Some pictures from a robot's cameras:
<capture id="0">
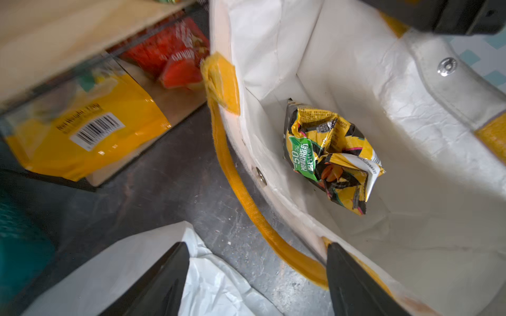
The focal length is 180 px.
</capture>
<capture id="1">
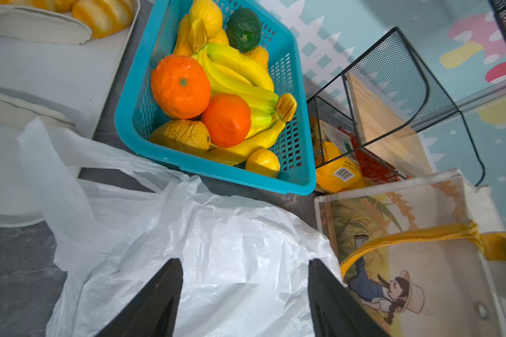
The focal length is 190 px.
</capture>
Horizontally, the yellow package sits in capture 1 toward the right.
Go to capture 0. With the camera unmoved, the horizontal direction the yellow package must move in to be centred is right.
